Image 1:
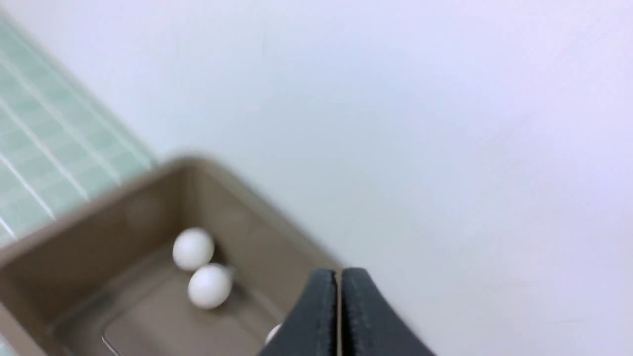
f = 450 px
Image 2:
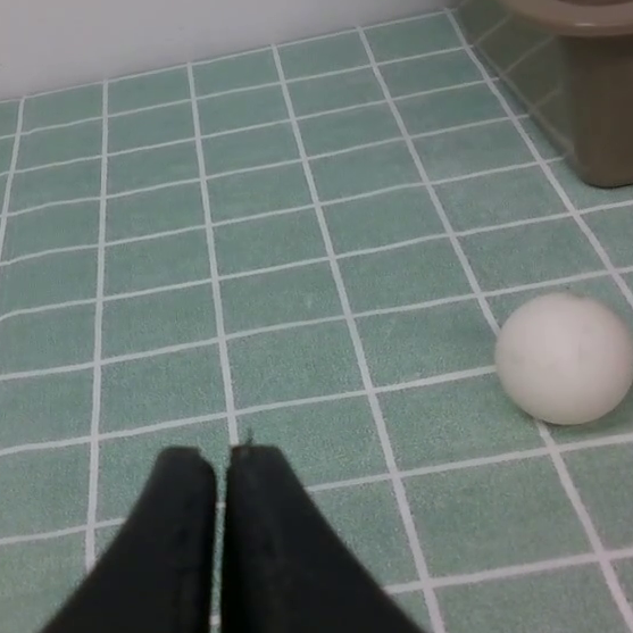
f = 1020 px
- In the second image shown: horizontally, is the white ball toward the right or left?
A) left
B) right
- B
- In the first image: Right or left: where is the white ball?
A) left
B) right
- A
